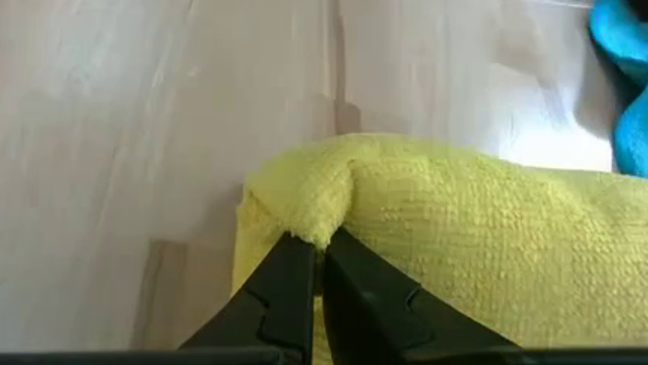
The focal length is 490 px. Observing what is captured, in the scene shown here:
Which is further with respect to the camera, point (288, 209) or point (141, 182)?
point (141, 182)

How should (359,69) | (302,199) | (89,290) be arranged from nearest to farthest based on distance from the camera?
(302,199), (89,290), (359,69)

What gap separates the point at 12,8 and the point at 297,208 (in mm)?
118

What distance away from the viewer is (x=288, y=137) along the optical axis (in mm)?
164

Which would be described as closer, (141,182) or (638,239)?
(638,239)

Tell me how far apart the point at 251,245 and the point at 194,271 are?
0.03m

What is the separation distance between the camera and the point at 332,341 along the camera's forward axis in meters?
0.09

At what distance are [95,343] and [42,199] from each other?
0.04 metres

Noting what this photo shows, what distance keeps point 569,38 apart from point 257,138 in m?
0.20

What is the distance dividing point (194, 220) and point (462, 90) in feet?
0.43

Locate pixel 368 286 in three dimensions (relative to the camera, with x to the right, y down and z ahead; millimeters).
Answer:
(7, 16, 78)

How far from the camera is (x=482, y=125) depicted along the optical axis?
208 millimetres

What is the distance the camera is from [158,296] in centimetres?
12.5

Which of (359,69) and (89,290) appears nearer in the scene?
(89,290)

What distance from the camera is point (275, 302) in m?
0.07

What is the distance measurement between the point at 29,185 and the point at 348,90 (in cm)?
11.3

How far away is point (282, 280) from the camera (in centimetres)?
7.7

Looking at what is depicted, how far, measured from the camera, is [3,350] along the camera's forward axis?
10.5cm

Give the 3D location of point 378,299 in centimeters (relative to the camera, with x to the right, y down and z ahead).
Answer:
(0.8, 1.7, 7.4)

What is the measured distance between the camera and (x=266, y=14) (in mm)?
185

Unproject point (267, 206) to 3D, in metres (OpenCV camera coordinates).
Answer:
(-0.012, 0.005, 0.102)

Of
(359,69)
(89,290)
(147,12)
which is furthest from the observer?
(359,69)

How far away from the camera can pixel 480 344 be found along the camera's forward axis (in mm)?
63
